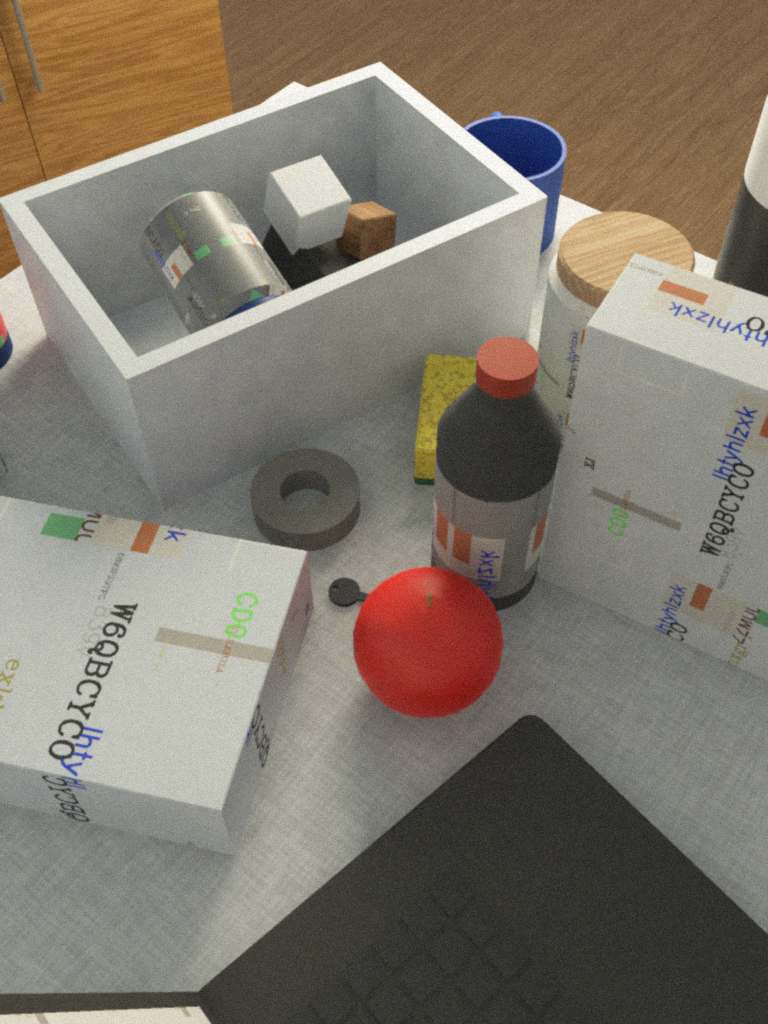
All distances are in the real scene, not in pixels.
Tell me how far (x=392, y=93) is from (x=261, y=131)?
0.10 m

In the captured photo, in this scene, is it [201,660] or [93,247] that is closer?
[201,660]

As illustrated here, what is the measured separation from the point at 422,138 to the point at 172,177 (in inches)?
7.15

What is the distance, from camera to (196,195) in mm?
664

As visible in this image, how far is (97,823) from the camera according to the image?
55.1cm

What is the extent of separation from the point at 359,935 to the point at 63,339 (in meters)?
0.44

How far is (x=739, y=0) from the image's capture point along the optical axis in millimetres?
2806

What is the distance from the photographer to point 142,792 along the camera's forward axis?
50.0 centimetres

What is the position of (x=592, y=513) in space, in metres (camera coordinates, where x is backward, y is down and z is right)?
(-0.575, 0.001, 0.115)

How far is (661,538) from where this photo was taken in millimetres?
560

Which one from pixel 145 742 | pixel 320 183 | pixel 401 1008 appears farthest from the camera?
pixel 320 183

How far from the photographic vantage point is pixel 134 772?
506mm

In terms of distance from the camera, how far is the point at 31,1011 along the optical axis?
361 mm

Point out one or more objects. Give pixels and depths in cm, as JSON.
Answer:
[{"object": "key", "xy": [345, 592], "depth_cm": 63.7}]

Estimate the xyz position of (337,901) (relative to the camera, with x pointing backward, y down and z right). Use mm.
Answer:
(-516, 192, -23)

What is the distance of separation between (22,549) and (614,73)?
7.926 feet

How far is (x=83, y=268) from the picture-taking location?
747mm

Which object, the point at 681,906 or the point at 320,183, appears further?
the point at 320,183
